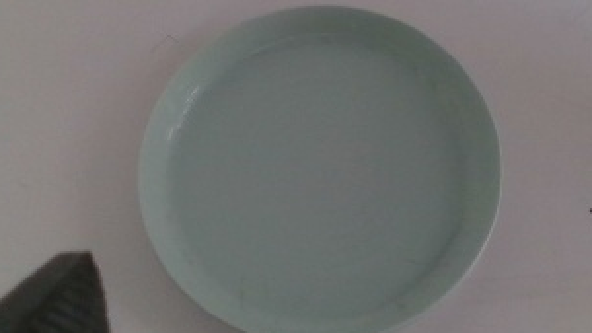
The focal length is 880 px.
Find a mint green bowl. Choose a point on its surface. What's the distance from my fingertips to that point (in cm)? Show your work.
Where the fingertips would meet: pixel (389, 301), depth ≈ 11.9 cm
Mint green bowl: pixel (320, 152), depth ≈ 48.8 cm
Ahead = object depth − fingertip depth = 48.8 − 11.9 = 36.9 cm
Right of the fingertips ≈ -2.7 cm
Down from the fingertips ≈ 0.6 cm
Total distance = √(ahead² + right² + down²) = √(36.9² + (-2.7)² + 0.6²) = 37.0 cm
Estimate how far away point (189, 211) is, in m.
0.470
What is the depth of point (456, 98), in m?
0.494
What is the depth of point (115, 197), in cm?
48.0
